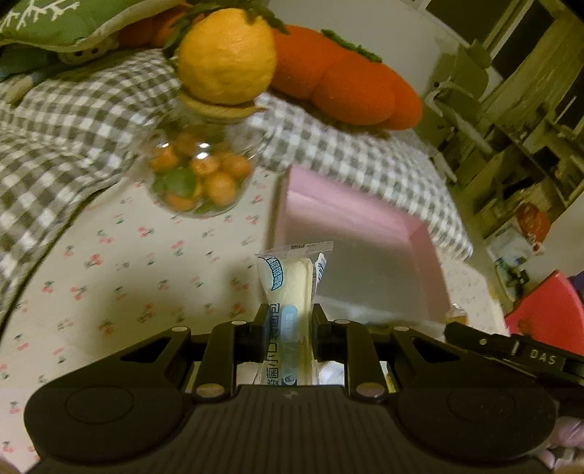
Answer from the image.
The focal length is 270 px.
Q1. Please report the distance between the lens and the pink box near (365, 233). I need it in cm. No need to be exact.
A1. Around 40cm.

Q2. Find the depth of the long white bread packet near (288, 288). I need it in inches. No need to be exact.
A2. I'd estimate 6in.

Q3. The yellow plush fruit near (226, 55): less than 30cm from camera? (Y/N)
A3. Y

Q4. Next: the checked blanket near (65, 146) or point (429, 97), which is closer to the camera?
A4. I'd say the checked blanket near (65, 146).

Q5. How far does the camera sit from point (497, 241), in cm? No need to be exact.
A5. 144cm from the camera.

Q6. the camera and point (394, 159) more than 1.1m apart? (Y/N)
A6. N

